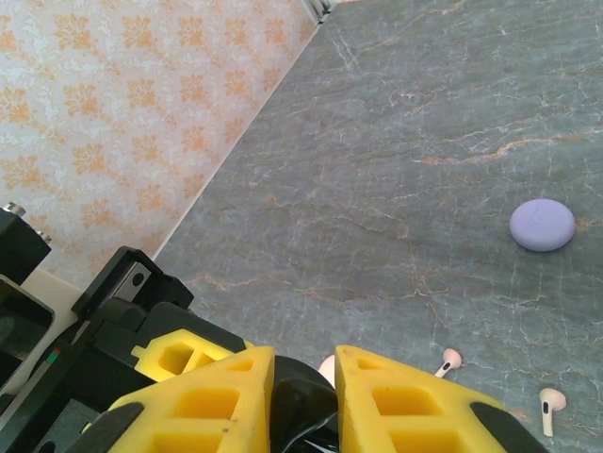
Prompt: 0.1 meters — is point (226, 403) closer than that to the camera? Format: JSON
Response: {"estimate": true}

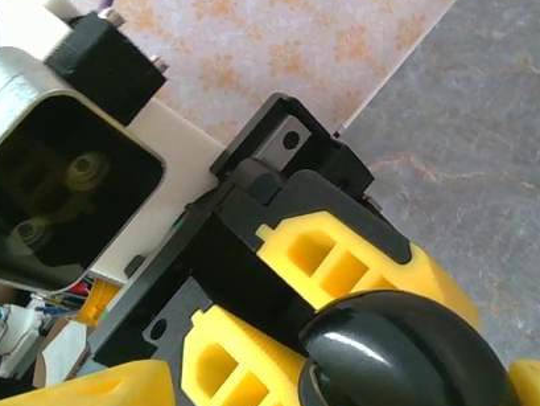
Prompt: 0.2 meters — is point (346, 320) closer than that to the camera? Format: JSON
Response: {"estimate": true}

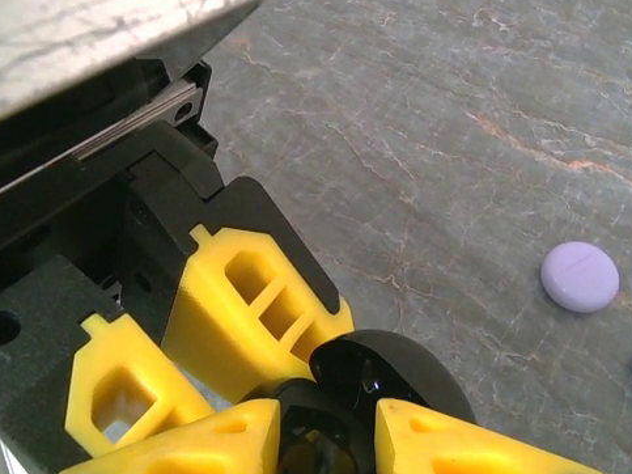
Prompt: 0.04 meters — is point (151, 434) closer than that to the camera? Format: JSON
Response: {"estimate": false}

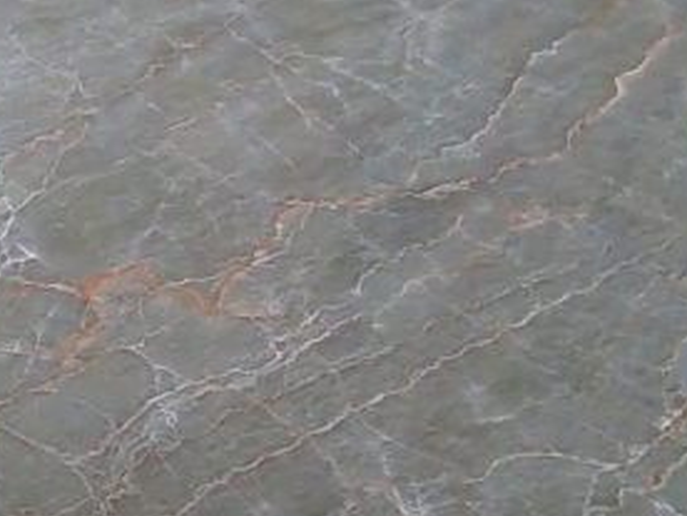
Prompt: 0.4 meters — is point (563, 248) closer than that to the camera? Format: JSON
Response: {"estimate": true}

